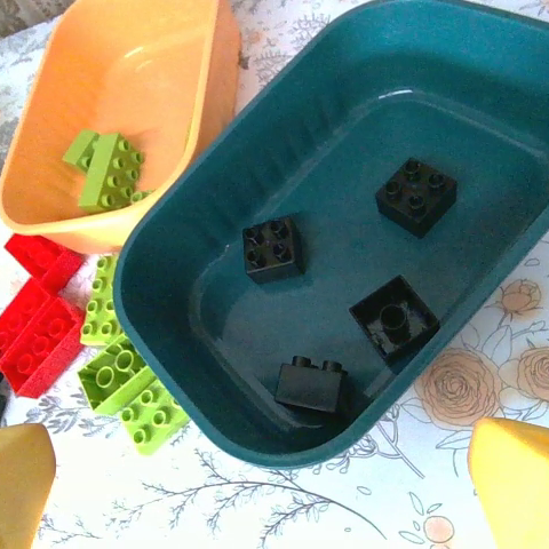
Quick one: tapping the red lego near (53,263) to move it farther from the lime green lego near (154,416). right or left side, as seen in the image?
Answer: right
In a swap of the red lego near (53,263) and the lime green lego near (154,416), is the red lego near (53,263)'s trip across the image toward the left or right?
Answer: right
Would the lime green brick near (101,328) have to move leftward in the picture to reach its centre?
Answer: no
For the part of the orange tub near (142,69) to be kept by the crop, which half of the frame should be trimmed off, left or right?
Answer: right
